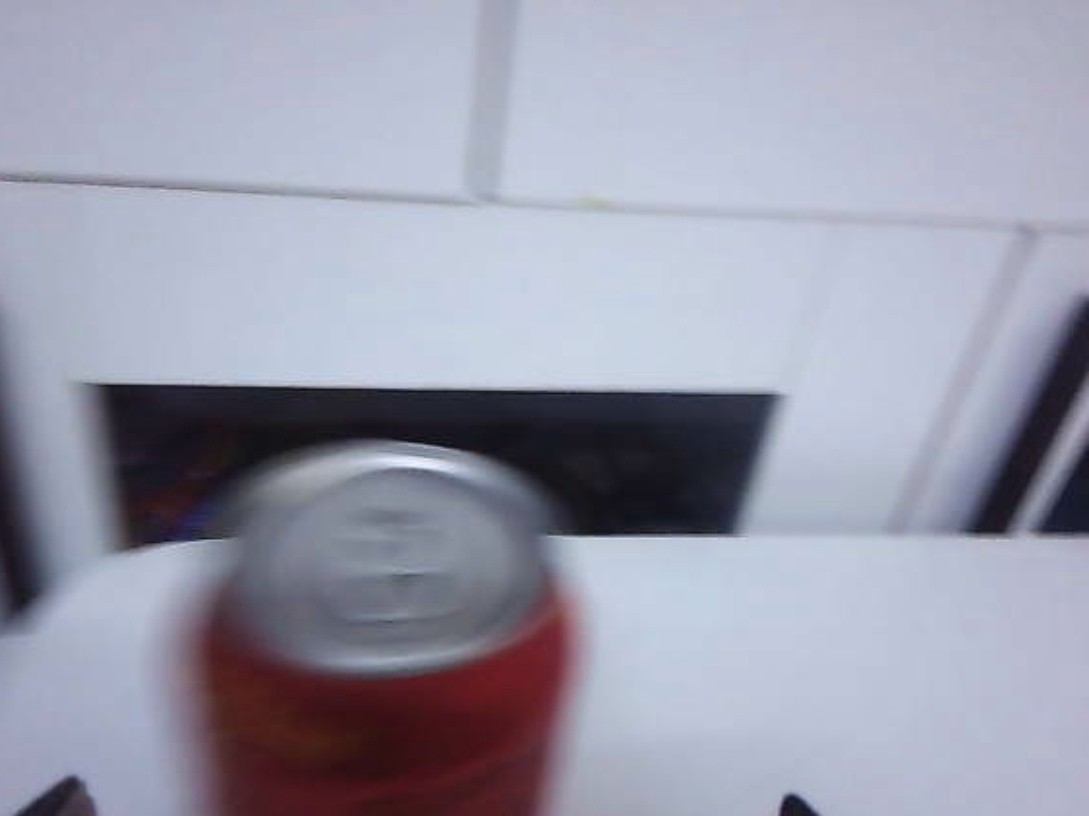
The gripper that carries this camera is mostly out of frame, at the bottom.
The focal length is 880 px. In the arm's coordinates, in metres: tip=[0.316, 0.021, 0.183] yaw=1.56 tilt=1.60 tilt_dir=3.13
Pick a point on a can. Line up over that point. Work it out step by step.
Can: at (387, 642)
Where the gripper would land: below the image
Error right in the image ≈ -0.010 m
Error up in the image ≈ 0.033 m
Image right, in the arm's axes = (cos(yaw), sin(yaw)) = (cos(1.56), sin(1.56)) = (0.011, 1.000)
Image up, in the arm's axes = (-sin(yaw), cos(yaw)) = (-1.000, 0.011)
Move = error right × image right + error up × image up = -0.010 × (0.011, 1.000) + 0.033 × (-1.000, 0.011) = (-0.033, -0.010) m
Goal = tip + move = (0.316, 0.021) + (-0.033, -0.010) = (0.283, 0.011) m
Length of the move = √((-0.033)² + (-0.010)²) = 0.034 m
Lined up before moving (within 0.02 m)? 0.034 ≥ 0.02, so no
